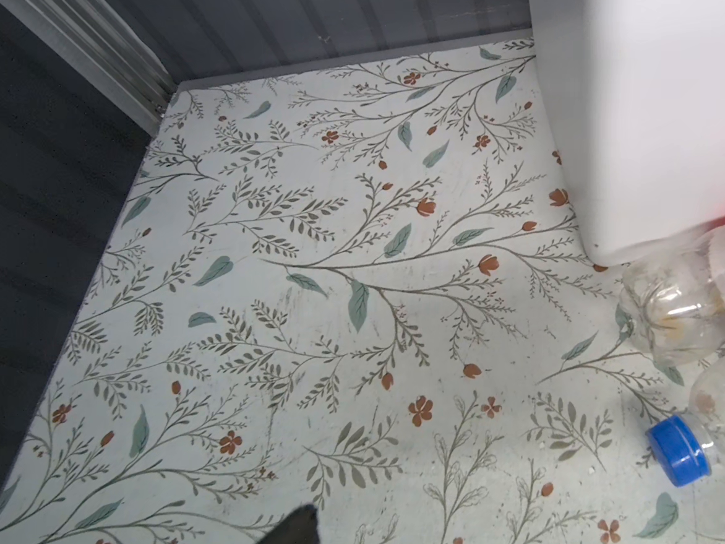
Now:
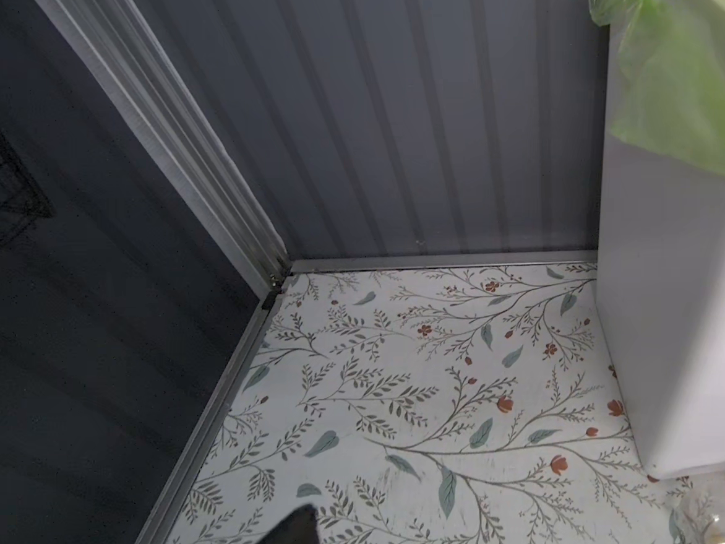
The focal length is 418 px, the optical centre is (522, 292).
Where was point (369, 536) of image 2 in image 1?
[270, 357]
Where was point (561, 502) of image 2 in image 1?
[490, 302]
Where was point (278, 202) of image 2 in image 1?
out of view
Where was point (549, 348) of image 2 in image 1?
[480, 141]
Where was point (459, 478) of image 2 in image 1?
[372, 290]
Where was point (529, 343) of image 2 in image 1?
[456, 137]
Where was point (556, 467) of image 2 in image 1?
[485, 267]
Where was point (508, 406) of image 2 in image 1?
[429, 209]
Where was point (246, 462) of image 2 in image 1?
[130, 298]
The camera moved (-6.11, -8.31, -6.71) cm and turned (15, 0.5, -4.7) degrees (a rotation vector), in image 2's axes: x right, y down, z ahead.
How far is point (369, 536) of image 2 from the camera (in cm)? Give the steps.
Same point in image 1: (270, 357)
Lens distortion: small, but non-square pixels can throw off triangulation
Depth by eye ≈ 34.0 cm
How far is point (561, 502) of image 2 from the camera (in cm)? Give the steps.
Same point in image 1: (490, 302)
Lens distortion: small, but non-square pixels can throw off triangulation
Depth by eye ≈ 34.7 cm
